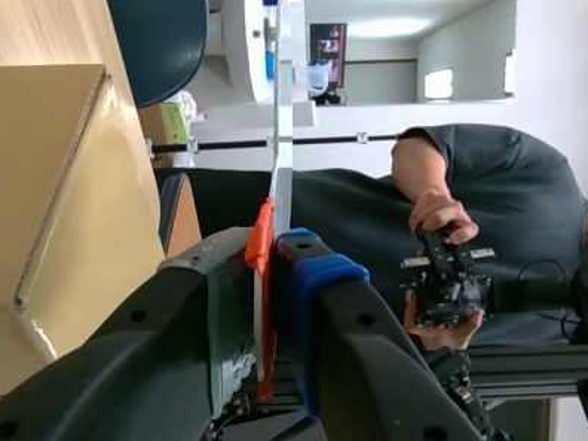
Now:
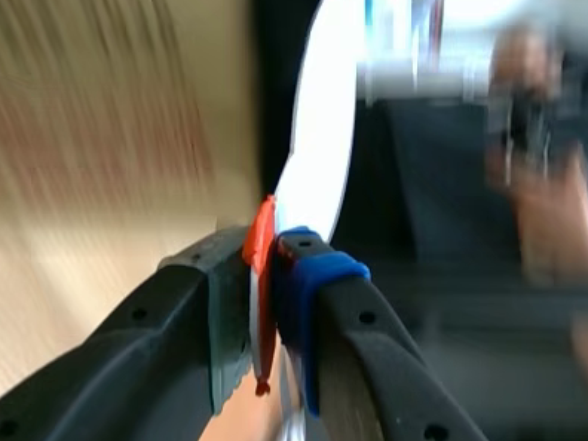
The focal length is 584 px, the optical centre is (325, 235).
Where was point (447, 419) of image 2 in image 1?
on the gripper
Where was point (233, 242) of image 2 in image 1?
on the gripper
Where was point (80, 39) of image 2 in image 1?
out of view
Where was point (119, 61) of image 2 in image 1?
out of view
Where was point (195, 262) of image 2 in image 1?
on the gripper
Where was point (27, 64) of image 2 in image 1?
out of view
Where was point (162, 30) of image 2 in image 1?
out of view
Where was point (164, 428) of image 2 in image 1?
on the gripper
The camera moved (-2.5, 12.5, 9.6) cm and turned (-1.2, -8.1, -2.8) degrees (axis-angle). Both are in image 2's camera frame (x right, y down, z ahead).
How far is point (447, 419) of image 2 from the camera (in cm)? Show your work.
Match in image 1: it moves with the camera, so can't triangulate
Depth by eye: about 6.5 cm
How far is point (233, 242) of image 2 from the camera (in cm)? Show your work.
Match in image 1: it moves with the camera, so can't triangulate
Depth by eye: about 10.7 cm
